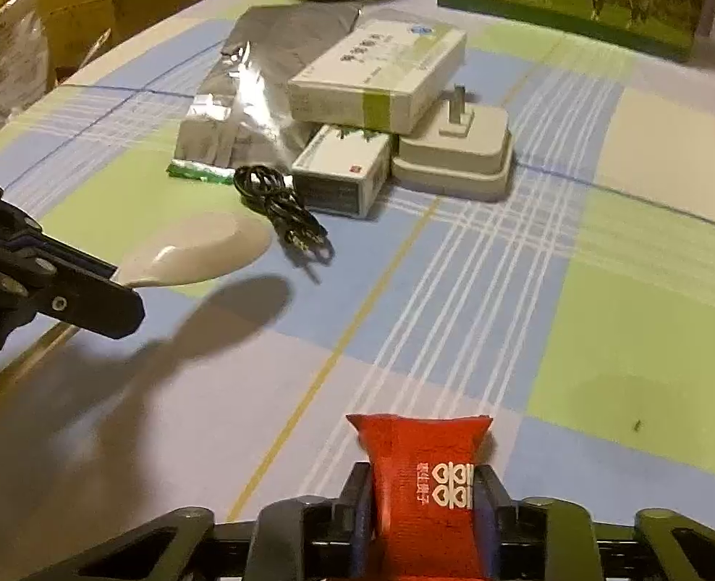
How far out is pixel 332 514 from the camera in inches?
3.93

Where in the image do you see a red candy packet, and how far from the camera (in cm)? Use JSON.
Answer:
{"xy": [415, 534], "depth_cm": 12.2}

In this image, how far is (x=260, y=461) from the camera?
0.18 meters

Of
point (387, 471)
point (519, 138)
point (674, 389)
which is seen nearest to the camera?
point (387, 471)

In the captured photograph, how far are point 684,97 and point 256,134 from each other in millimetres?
357

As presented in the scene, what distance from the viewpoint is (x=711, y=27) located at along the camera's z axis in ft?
3.50

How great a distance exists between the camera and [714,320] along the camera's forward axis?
21.3cm

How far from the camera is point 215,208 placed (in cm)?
28.4

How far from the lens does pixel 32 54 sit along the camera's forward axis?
0.95 metres

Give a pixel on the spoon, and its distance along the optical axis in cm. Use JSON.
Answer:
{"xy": [200, 256], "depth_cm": 19.3}

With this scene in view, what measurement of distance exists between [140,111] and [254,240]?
0.25 metres

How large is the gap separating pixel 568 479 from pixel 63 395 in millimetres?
198

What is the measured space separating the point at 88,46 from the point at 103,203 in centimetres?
102.4

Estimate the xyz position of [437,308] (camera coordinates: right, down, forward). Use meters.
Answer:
(0.033, 0.007, 0.224)

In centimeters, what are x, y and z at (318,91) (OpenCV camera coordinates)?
(-2.3, -10.7, 27.8)

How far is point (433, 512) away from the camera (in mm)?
123

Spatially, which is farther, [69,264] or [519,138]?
[519,138]

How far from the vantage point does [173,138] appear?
346 millimetres

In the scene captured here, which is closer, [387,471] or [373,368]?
[387,471]
